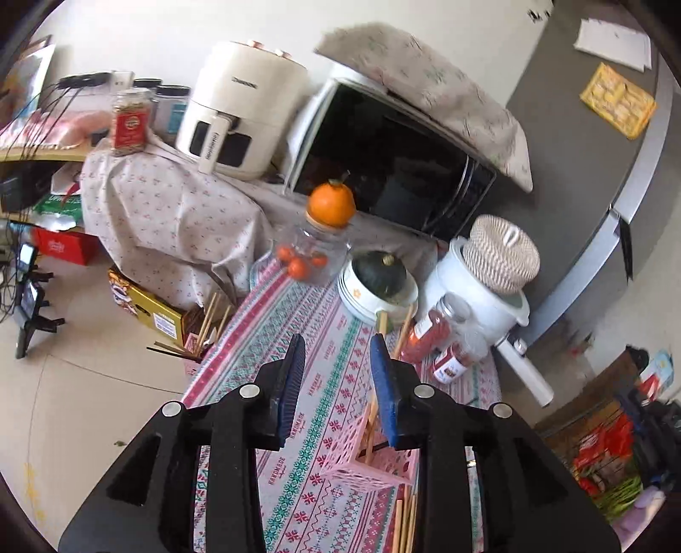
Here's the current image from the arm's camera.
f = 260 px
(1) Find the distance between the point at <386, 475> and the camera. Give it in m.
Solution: 0.198 metres
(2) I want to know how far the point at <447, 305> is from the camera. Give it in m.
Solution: 0.394 metres
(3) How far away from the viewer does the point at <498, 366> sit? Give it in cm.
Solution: 61.9 centimetres
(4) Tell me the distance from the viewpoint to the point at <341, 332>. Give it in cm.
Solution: 45.6 centimetres
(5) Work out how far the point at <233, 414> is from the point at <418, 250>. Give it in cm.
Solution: 70.4 centimetres
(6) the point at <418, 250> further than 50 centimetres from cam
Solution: Yep
